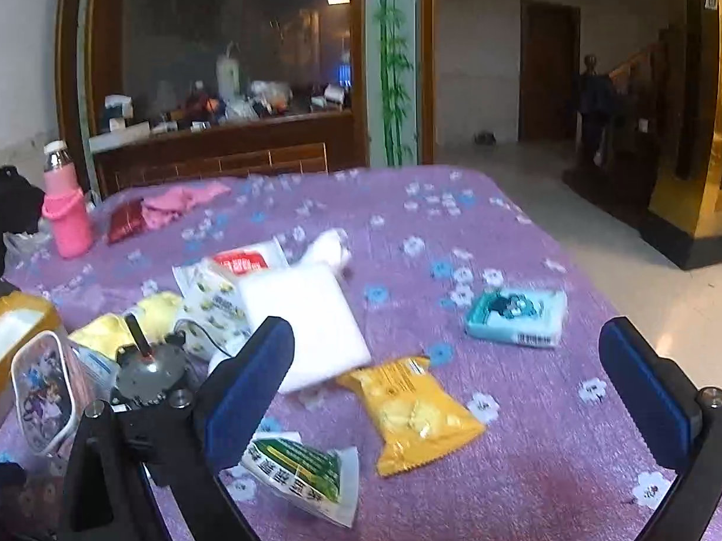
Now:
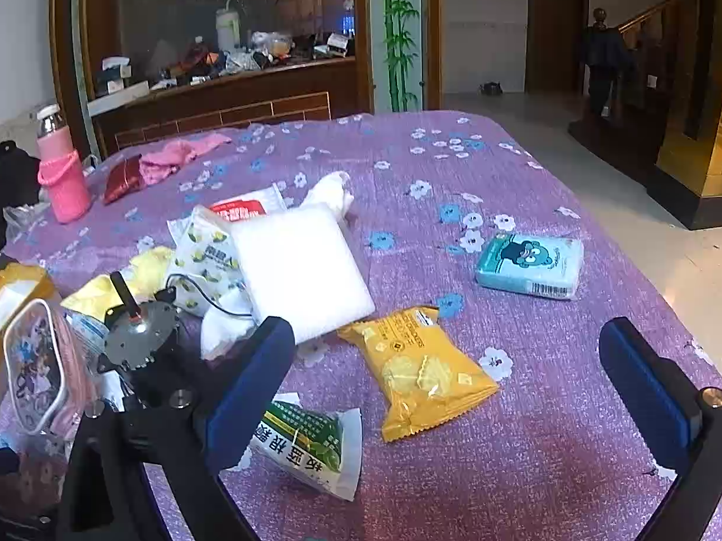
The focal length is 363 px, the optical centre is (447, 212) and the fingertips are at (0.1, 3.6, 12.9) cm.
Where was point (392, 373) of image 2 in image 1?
[386, 415]
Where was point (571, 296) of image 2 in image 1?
[554, 344]
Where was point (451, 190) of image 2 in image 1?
[443, 246]
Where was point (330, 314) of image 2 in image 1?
[329, 362]
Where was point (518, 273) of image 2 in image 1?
[504, 324]
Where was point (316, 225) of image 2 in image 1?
[316, 280]
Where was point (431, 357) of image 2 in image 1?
[422, 401]
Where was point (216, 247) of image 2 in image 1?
[223, 297]
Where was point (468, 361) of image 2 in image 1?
[457, 405]
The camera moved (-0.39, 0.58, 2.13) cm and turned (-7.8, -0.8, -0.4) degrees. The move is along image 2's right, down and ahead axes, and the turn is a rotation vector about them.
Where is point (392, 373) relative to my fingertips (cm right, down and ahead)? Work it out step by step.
In image 1: (386, 415)
Lens distortion: too large to triangulate
Depth ~ 16.9 cm
Right of the camera ~ -2.8 cm
Down from the camera ~ 8.1 cm
From the fingertips = (right, down, depth) - fingertips = (-2.8, 8.1, 16.9) - (0.1, 3.6, 12.9) = (-2.9, 4.5, 4.0) cm
Between the fingers? no
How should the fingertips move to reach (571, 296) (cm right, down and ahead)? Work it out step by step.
In image 1: (554, 344)
Lens distortion: small
Corrected for the turn = (554, 344) rotated by (7.8, 0.8, 0.4) degrees = (555, 292)
Disparity in x = 555 - 571 = -16 px
Pixels from centre = 555 - 447 = 108 px
Depth = (focal length * move right - pixels from centre * move ahead) / disparity = (363 * (-0.39) - 108 * 2.13) / (-16) = (-141.57 - 230.04) / (-16) = -371.61 / (-16) = 23.2 cm
Right of the camera ~ 8.4 cm
Down from the camera ~ 5.7 cm
From the fingertips = (right, down, depth) - fingertips = (8.4, 5.7, 23.2) - (0.1, 3.6, 12.9) = (8.3, 2.1, 10.3) cm
Between the fingers? no
